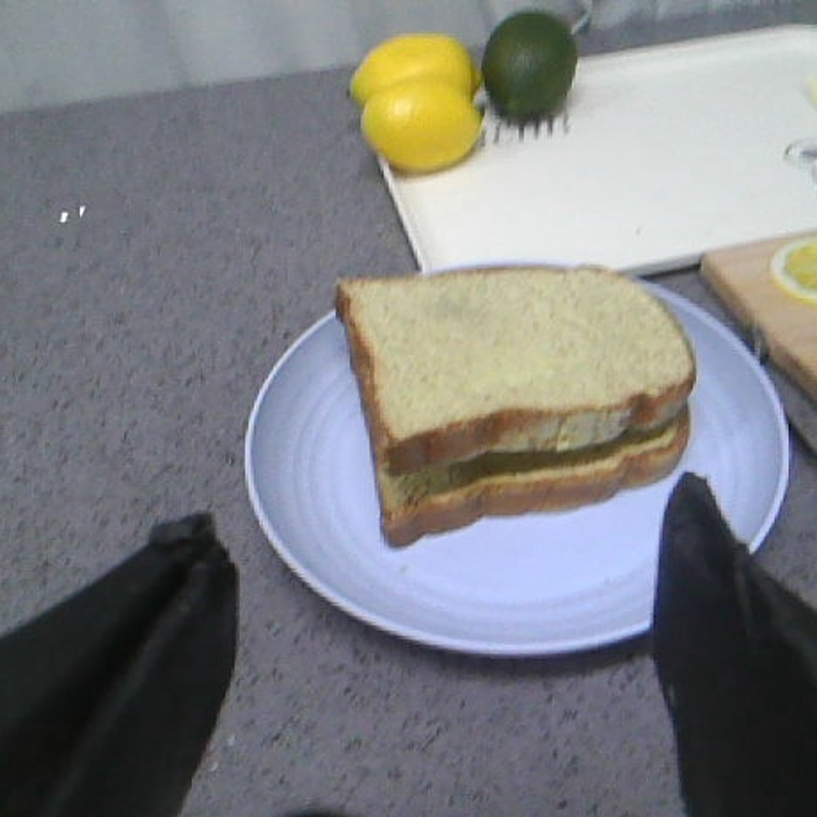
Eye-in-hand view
In this photo, the way the light blue plate near (322, 515) must go, left or right, to reach the sandwich is right.
If the round blue plate near (311, 482) were picked up and set down at the sandwich, it would have traveled across the image to the right.
